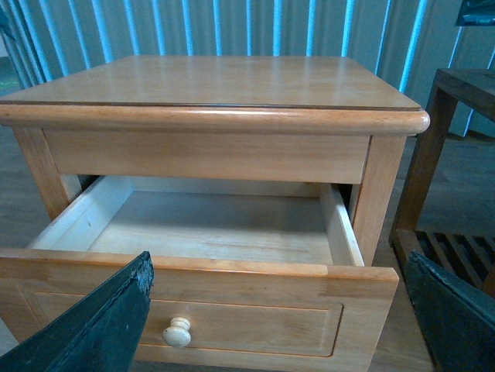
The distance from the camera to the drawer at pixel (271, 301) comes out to 10.5 inches.
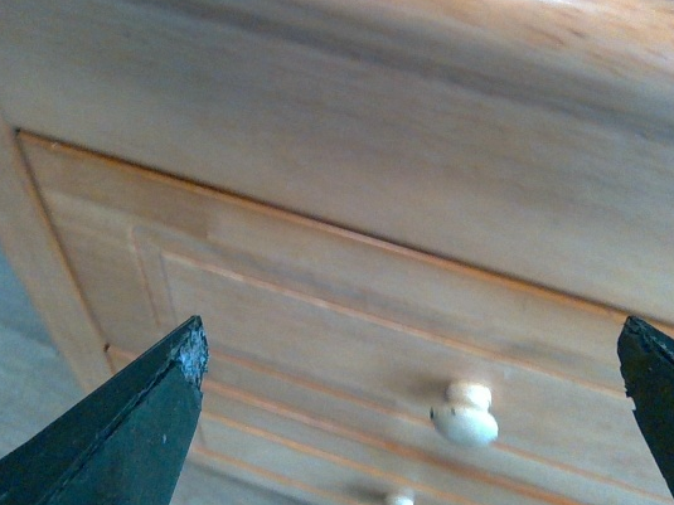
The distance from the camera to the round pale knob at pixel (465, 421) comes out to 7.6 inches.
